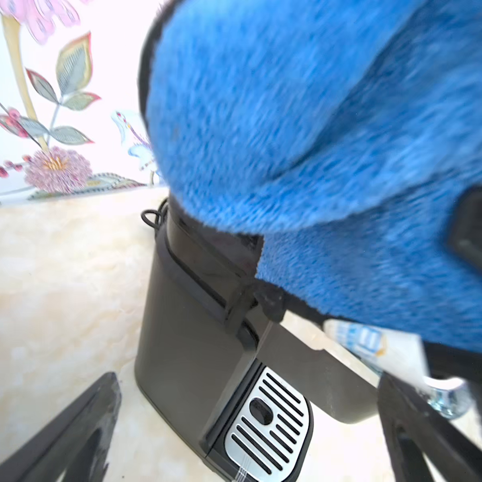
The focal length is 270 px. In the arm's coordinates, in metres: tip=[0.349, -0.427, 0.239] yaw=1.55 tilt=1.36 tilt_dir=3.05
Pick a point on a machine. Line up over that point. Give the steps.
Machine: pixel (184, 333)
Going straight down, the gripper lands: below the picture
Offset right in the picture ≈ -0.020 m
Offset up in the picture ≈ 0.062 m
Picture right, in the arm's axes = (cos(yaw), sin(yaw)) = (cos(1.55), sin(1.55)) = (0.021, 1.000)
Picture up, in the arm's axes = (-sin(yaw), cos(yaw)) = (-1.000, 0.021)
Move = offset right · picture right + offset up · picture up = -0.020 · (0.021, 1.000) + 0.062 · (-1.000, 0.021) = (-0.062, -0.019) m
Goal = tip + move = (0.349, -0.427) + (-0.062, -0.019) = (0.287, -0.446) m
Length of the move = √((-0.062)² + (-0.019)²) = 0.065 m
Lined up before moving (within 0.02 m)? 0.065 ≥ 0.02, so no
